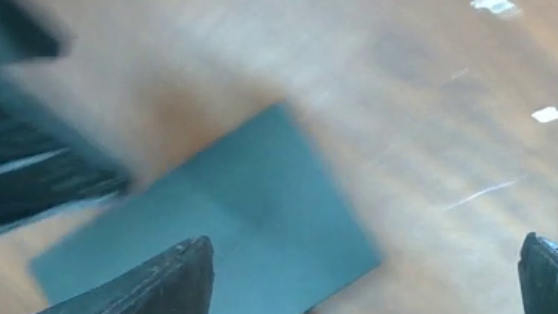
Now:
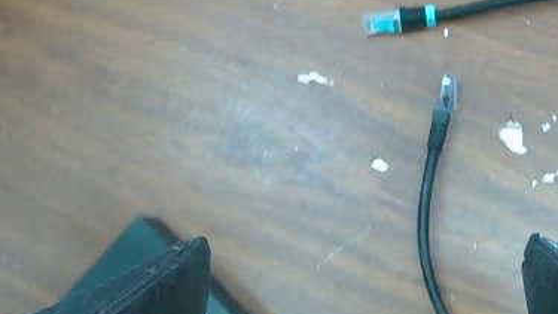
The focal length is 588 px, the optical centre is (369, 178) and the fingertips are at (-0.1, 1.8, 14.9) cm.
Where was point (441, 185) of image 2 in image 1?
out of view
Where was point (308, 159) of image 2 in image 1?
[468, 90]
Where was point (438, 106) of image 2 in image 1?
out of view
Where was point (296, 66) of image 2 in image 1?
out of view
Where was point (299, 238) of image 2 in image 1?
[442, 170]
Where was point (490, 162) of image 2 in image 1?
out of view
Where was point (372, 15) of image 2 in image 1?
out of view
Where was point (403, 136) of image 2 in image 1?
out of view
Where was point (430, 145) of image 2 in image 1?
out of view
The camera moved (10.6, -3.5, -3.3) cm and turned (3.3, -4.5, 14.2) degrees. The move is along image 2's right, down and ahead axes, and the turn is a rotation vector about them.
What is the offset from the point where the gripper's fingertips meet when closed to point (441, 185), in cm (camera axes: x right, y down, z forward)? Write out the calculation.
In image 1: out of view, so can't triangulate
Depth by eye ≈ 34.3 cm
Right of the camera = (x − centre x) × depth ÷ focal length = (441 − 369) × 34.3 ÷ 588 = 4.2 cm
Down from the camera = (y − centre y) × depth ÷ focal length = (185 − 178) × 34.3 ÷ 588 = 0.4 cm
Offset = (right, down, depth) − fingertips = (4.2, 0.4, 34.3) − (-0.1, 1.8, 14.9) = (4.3, -1.4, 19.4) cm
Between the fingers? no
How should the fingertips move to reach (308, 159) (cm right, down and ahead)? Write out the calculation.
In image 1: (468, 90)
Lens distortion: small
Without the rotation = (468, 90) rotated by (-3.3, 4.5, -14.2) degrees = (494, 96)
Disparity in x = 494 − 308 = 186 px
Pixels from centre = 494 − 369 = 125 px
Depth = (focal length × move right − pixels from centre × move ahead) ÷ disparity = (588 × 10.6 − 125 × (-3.3)) ÷ 186 = (6232.8 − (-412.5)) ÷ 186 = 6645.3 ÷ 186 = 35.7 cm
Right of the camera = (x − centre x) × depth ÷ focal length = (308 − 369) × 35.7 ÷ 588 = -3.7 cm
Down from the camera = (y − centre y) × depth ÷ focal length = (159 − 178) × 35.7 ÷ 588 = -1.2 cm
Offset = (right, down, depth) − fingertips = (-3.7, -1.2, 35.7) − (-0.1, 1.8, 14.9) = (-3.6, -3.0, 20.8) cm
Between the fingers? no
